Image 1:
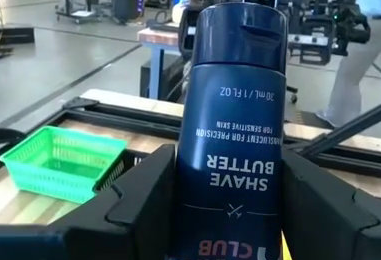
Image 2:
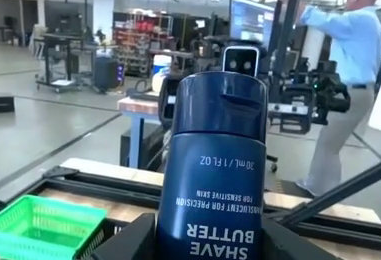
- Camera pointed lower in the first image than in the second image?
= yes
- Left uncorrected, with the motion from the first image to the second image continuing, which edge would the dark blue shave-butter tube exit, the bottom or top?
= bottom
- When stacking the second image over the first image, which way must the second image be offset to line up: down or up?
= up
